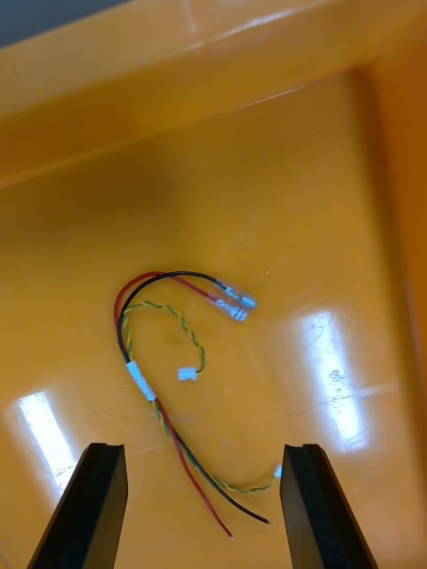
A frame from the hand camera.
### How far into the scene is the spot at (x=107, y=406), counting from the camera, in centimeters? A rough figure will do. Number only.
19

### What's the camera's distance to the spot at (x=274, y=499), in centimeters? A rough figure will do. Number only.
21

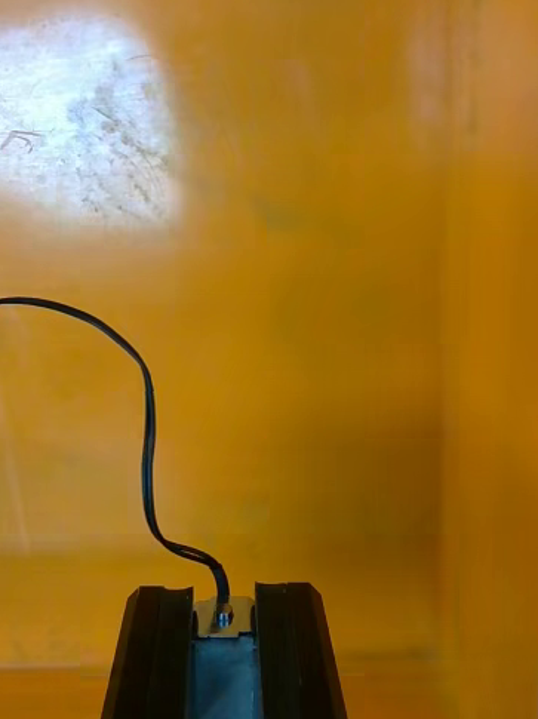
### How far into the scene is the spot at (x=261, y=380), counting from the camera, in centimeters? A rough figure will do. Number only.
20

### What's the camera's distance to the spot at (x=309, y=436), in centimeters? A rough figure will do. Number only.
20

